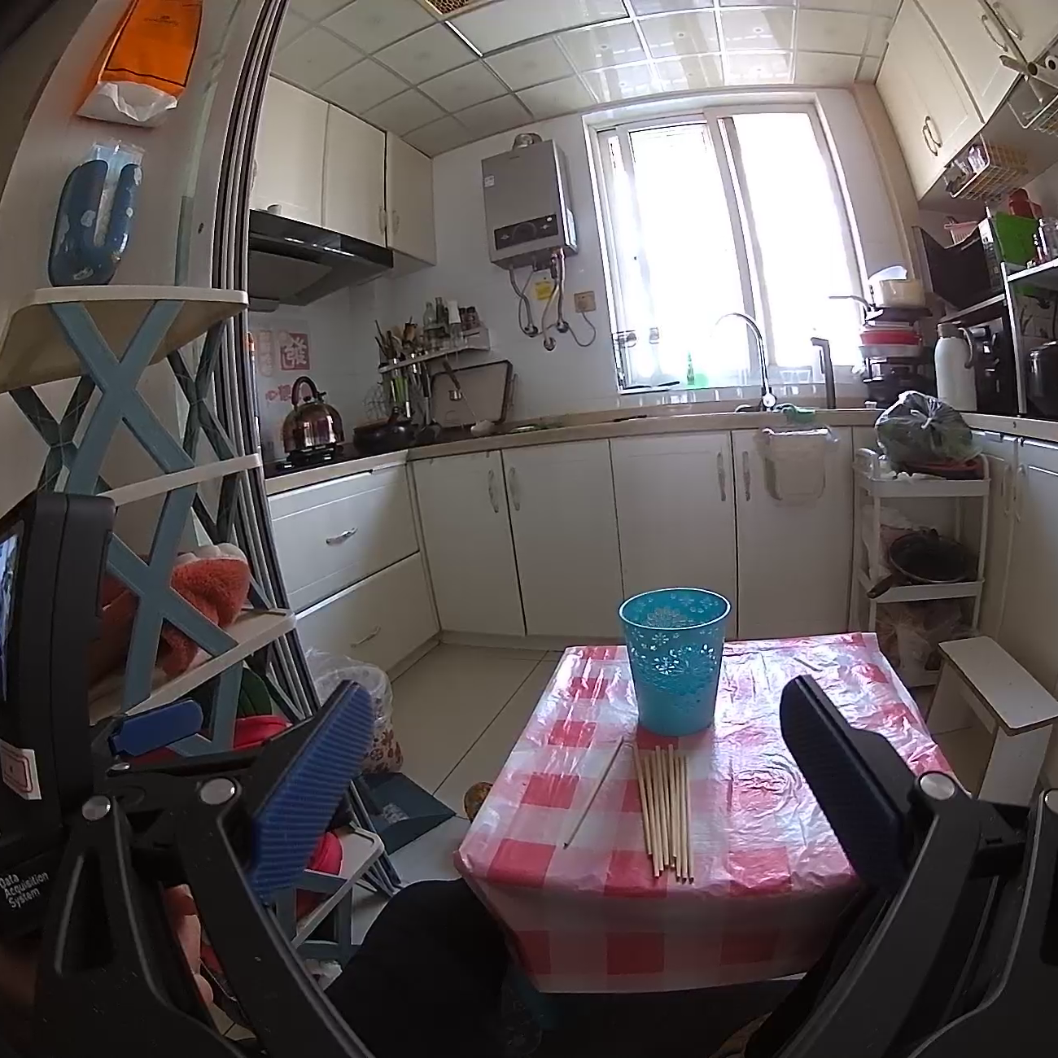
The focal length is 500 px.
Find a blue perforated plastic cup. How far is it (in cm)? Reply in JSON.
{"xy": [674, 630], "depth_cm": 54.9}
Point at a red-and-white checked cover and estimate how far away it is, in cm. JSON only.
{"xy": [588, 912], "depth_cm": 37.0}
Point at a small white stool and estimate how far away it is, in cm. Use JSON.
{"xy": [990, 718], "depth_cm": 69.4}
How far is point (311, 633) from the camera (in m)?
1.283
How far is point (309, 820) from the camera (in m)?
0.075
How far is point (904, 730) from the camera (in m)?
0.496
